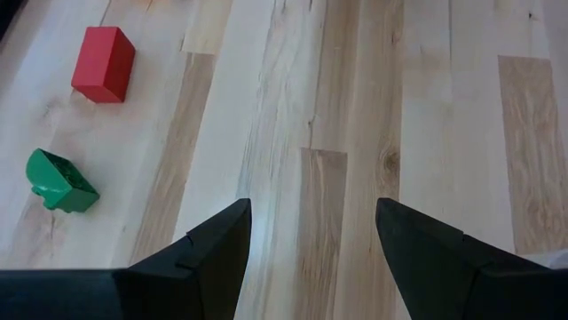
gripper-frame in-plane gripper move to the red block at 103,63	left 17 cm / up 5 cm
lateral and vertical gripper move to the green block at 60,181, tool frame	left 18 cm / down 3 cm
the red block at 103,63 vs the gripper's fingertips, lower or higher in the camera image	higher
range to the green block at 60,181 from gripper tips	20 cm
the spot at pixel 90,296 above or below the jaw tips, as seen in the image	below
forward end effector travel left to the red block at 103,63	16 cm
